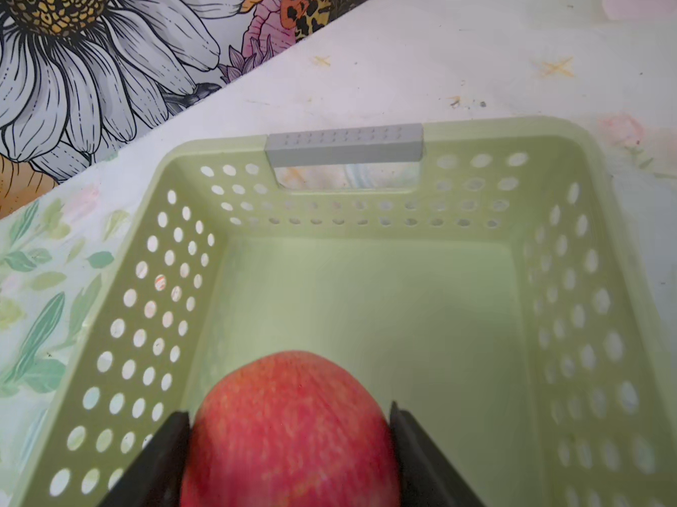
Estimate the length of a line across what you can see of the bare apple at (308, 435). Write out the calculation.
Actual size ≈ 4.8 cm
Opposite edges: (191, 435), (390, 435)
Apparent size = 390 - 191 = 199 px
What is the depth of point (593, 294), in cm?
12.4
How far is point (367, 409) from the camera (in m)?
0.083
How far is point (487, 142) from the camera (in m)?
0.152
